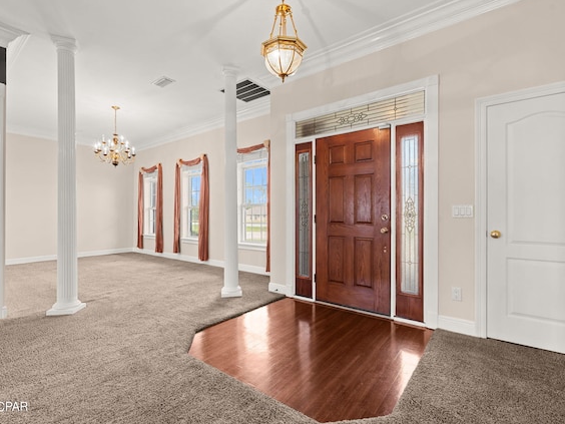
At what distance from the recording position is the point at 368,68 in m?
3.48

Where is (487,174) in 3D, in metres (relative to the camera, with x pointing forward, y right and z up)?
(2.79, 1.86, 0.34)

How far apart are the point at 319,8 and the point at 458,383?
11.0 feet

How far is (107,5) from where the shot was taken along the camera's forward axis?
2846 mm

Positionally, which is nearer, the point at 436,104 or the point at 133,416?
the point at 133,416

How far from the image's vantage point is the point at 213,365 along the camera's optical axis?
2312 mm

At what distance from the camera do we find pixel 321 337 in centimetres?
285

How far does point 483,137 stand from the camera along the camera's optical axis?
2.79 m

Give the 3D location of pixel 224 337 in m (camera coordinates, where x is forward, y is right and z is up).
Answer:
(2.83, -0.54, -1.17)

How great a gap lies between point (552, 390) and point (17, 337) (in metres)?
4.23

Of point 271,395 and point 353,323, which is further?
point 353,323

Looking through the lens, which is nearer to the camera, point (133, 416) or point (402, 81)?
point (133, 416)

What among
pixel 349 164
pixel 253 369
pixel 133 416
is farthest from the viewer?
pixel 349 164

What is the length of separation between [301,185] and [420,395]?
275 centimetres

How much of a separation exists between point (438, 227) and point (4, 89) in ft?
15.6

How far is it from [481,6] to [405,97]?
940mm

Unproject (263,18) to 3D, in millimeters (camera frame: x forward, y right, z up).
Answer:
(3061, -190, 1960)

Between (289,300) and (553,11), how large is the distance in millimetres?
3846

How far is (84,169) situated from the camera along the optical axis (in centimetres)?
767

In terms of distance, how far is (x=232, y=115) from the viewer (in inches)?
162

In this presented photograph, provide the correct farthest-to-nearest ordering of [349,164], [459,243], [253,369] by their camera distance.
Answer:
[349,164] > [459,243] > [253,369]

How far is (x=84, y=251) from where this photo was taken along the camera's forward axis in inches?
301

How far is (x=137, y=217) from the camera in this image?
8.54 meters
